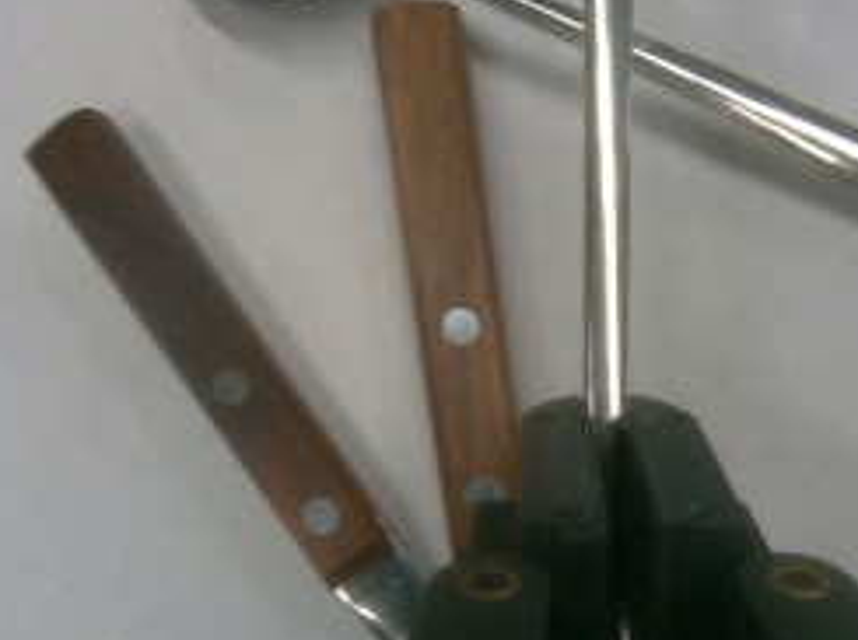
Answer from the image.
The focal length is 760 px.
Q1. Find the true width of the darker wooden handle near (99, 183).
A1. About 1.4 centimetres

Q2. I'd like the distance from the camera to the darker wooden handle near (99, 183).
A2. About 13.4 centimetres

